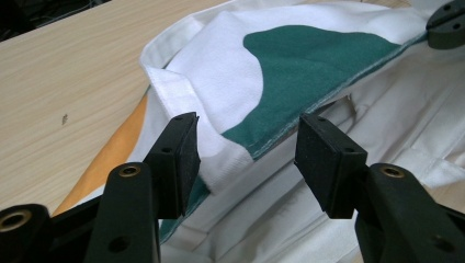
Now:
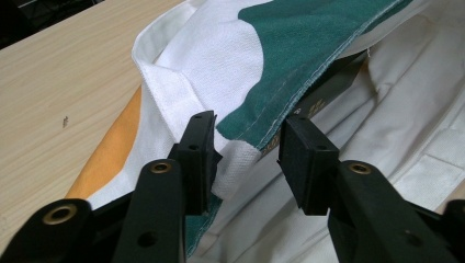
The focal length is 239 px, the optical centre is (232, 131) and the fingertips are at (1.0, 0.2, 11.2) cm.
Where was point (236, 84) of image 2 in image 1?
[237, 104]
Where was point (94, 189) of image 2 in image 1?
[95, 186]
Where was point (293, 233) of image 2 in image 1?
[276, 233]
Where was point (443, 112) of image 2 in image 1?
[407, 134]
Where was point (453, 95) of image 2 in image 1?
[416, 121]
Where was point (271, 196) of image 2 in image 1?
[258, 199]
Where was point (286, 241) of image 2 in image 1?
[269, 240]
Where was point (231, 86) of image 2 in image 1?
[233, 105]
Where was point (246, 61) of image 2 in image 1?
[248, 86]
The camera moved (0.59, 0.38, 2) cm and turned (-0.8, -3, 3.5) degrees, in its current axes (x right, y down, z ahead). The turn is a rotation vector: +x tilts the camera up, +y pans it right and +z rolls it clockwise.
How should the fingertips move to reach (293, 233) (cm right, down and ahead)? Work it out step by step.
Match in image 1: (276, 233)
Lens distortion: small
Corrected for the turn = (276, 233) rotated by (0.8, 3, -3.5) degrees = (295, 227)
Parallax in y = 227 − 233 = -6 px, too small to triangulate
Estimated depth ≈ 13.6 cm
Right of the camera = (x − centre x) × depth / focal length = (293 − 232) × 13.6 / 239 = 3.5 cm
Down from the camera = (y − centre y) × depth / focal length = (233 − 131) × 13.6 / 239 = 5.8 cm
From the fingertips = (right, down, depth) − fingertips = (3.5, 5.8, 13.6) − (1.0, 0.2, 11.2) = (2.5, 5.6, 2.4) cm
Between the fingers? no
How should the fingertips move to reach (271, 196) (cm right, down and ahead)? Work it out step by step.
Match in image 1: (258, 199)
Lens distortion: small
Corrected for the turn = (258, 199) rotated by (0.8, 3, -3.5) degrees = (275, 194)
Parallax in x = 275 − 271 = 4 px, too small to triangulate
Estimated depth ≈ 17.0 cm
Right of the camera = (x − centre x) × depth / focal length = (271 − 232) × 17.0 / 239 = 2.8 cm
Down from the camera = (y − centre y) × depth / focal length = (196 − 131) × 17.0 / 239 = 4.6 cm
From the fingertips = (right, down, depth) − fingertips = (2.8, 4.6, 17.0) − (1.0, 0.2, 11.2) = (1.8, 4.4, 5.8) cm
Between the fingers? no
